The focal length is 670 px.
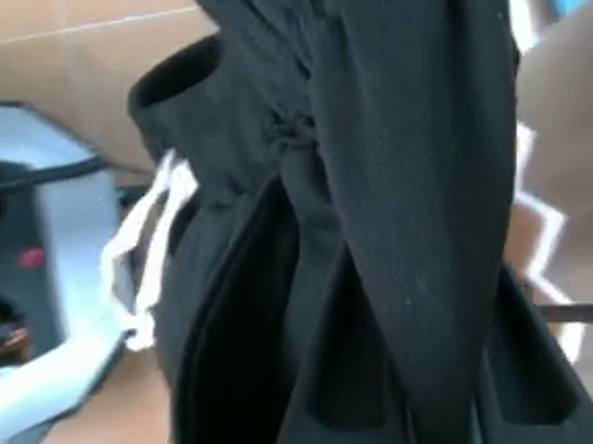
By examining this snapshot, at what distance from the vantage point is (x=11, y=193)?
38.86 inches

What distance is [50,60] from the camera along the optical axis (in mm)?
1265

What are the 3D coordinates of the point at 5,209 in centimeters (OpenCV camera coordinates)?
(-41.2, -1.6, 99.0)

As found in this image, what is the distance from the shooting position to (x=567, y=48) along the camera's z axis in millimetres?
1126

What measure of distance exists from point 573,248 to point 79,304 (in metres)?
0.91

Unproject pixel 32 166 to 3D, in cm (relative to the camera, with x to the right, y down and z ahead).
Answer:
(-37.3, -7.7, 98.8)

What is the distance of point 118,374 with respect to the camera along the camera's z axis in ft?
3.86

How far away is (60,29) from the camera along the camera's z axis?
4.179 ft

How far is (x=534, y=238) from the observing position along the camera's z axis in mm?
1357

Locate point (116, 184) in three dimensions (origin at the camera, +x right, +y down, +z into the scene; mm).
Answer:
(-264, -53, 1020)

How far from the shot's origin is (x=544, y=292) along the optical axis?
52.95 inches

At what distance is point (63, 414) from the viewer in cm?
92.0

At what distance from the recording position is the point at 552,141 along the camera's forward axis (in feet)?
4.09

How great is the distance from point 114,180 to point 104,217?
0.06 m
